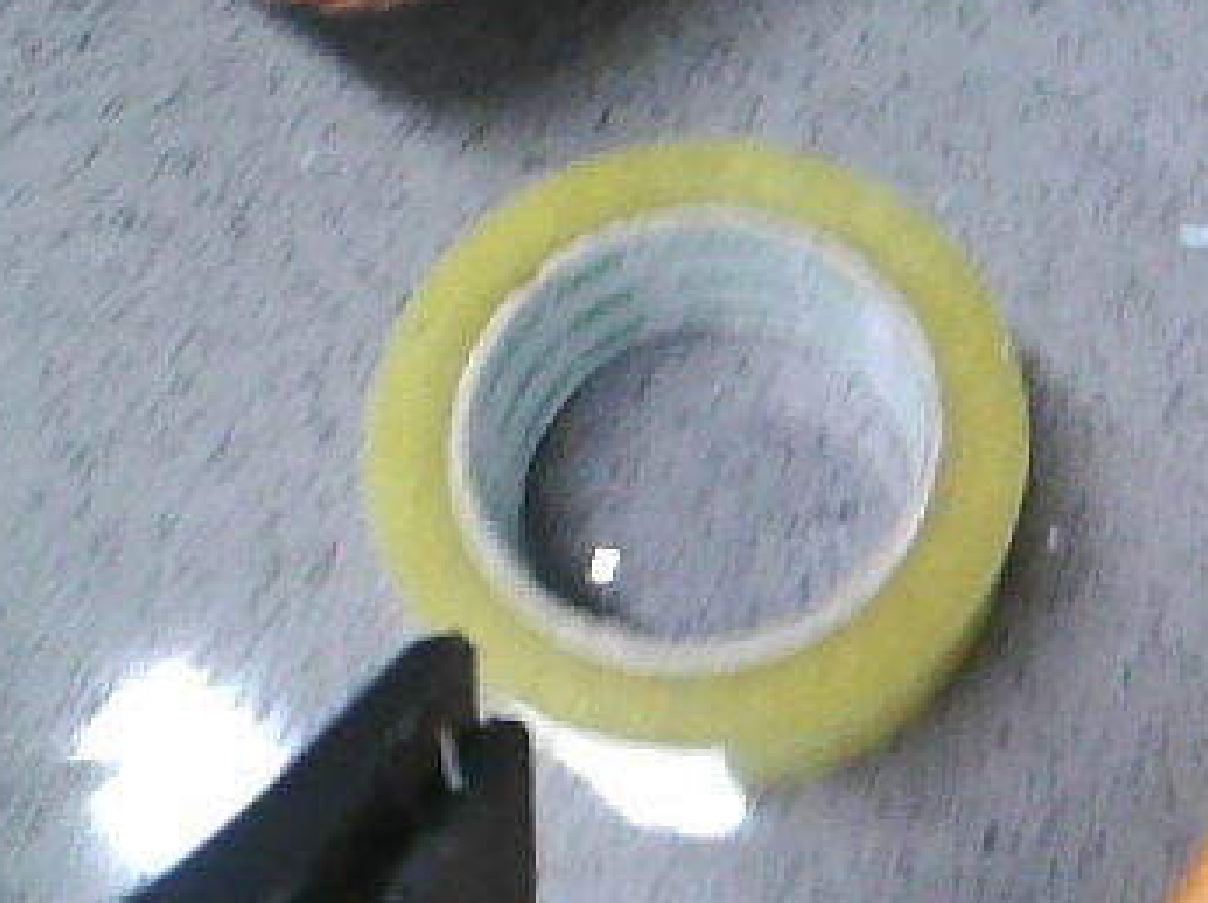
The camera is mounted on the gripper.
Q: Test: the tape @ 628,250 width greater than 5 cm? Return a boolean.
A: True
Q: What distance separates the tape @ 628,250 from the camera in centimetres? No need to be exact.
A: From the lens, the tape @ 628,250 is about 31 cm away.
